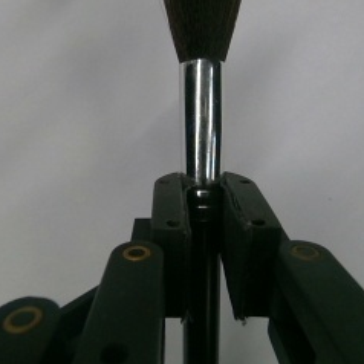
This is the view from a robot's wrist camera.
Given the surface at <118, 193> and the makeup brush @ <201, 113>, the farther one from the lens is the surface at <118, 193>.
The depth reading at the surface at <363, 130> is 15 cm.
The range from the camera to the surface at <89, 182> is 15 cm.
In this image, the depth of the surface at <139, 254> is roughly 7 cm.
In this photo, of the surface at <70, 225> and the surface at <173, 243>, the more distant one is the surface at <70, 225>.
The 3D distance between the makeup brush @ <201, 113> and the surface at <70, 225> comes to 10 cm.
